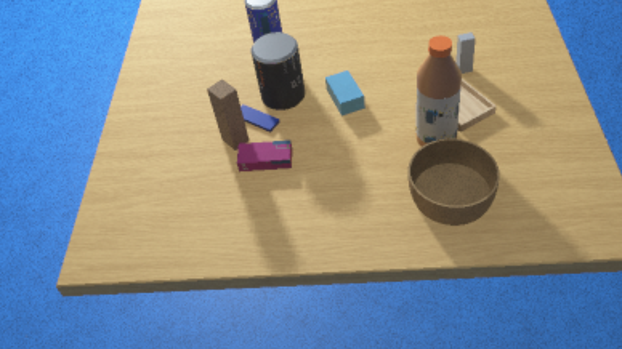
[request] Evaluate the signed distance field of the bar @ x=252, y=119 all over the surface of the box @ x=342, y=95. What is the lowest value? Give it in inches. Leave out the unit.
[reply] 4
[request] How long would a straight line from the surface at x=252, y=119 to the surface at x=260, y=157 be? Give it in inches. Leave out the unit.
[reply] 4
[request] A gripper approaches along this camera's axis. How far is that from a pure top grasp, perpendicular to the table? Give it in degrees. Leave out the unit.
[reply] 39
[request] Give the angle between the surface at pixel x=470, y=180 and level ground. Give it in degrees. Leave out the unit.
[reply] 1
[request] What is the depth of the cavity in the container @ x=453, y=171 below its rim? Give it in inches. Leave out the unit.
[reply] 2
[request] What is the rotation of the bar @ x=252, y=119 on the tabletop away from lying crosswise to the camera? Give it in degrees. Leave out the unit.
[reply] 33
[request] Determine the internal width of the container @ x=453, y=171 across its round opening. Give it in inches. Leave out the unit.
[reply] 4
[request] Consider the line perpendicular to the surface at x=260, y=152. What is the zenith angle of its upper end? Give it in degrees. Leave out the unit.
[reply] 1
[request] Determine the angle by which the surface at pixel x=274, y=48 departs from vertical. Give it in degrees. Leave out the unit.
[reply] 90
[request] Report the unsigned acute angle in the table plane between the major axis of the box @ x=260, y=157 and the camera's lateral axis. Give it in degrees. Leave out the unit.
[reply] 0
